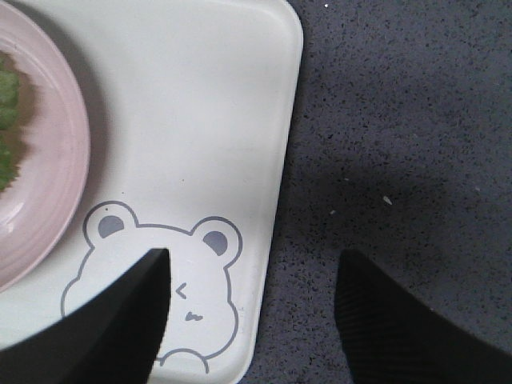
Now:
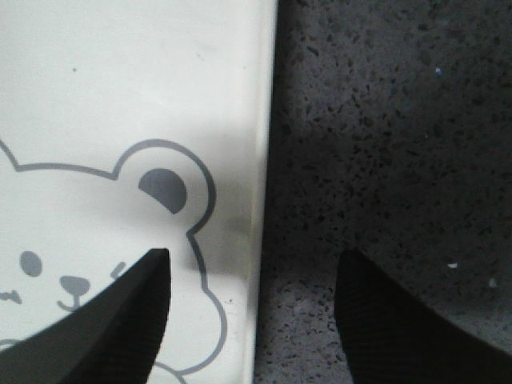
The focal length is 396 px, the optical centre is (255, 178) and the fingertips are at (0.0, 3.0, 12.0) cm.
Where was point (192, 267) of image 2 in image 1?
[223, 288]
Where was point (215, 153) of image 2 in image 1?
[245, 222]
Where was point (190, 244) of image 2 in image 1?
[225, 274]
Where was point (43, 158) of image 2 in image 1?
[153, 221]
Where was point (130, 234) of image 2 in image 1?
[192, 267]
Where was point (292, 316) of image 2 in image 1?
[274, 321]
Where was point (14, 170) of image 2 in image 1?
[135, 226]
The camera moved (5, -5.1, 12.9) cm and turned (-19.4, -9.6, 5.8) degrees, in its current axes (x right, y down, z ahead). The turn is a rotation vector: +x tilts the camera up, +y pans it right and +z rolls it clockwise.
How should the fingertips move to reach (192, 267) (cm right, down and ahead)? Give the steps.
Match in image 1: (223, 288)
Lens distortion: small
Corrected for the turn = (223, 288) rotated by (19.4, 9.6, -5.8) degrees = (294, 150)
Shift in y = 150 - 267 = -117 px
Pixels from centre = 150 - 178 = -28 px
Depth = (focal length * move down - pixels from centre * move ahead) / shift = (396 * (-5.1) - (-28) * 12.9) / (-117) = (-2019.6 - (-361.2)) / (-117) = -1658.4 / (-117) = 14.2 cm
Right of the camera = (x - centre x) * depth / focal length = (192 - 255) * 14.2 / 396 = -2.3 cm
Down from the camera = (y - centre y) * depth / focal length = (267 - 178) * 14.2 / 396 = 3.2 cm
From the fingertips = (right, down, depth) - fingertips = (-2.3, 3.2, 14.2) - (0.0, 3.0, 12.0) = (-2.3, 0.2, 2.2) cm
Would the fingertips close on that exact spot? no
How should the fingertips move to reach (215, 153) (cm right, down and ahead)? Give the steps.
Match in image 1: (245, 222)
Lens distortion: small
Corrected for the turn = (245, 222) rotated by (19.4, 9.6, -5.8) degrees = (310, 83)
Shift in x = 310 - 215 = 95 px
Pixels from centre = 310 - 255 = 55 px
Depth = (focal length * move right - pixels from centre * move ahead) / shift = (396 * 5 - 55 * 12.9) / 95 = (1980 - 709.5) / 95 = 1270.5 / 95 = 13.4 cm
Right of the camera = (x - centre x) * depth / focal length = (215 - 255) * 13.4 / 396 = -1.4 cm
Down from the camera = (y - centre y) * depth / focal length = (153 - 178) * 13.4 / 396 = -0.8 cm
From the fingertips = (right, down, depth) - fingertips = (-1.4, -0.8, 13.4) - (0.0, 3.0, 12.0) = (-1.4, -3.8, 1.4) cm
Would the fingertips close on that exact spot? no
